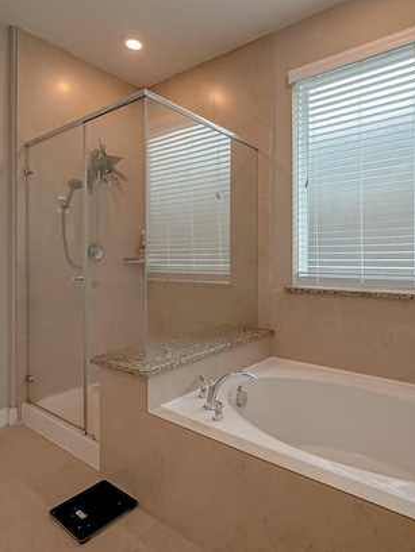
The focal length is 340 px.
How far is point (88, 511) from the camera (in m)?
1.37
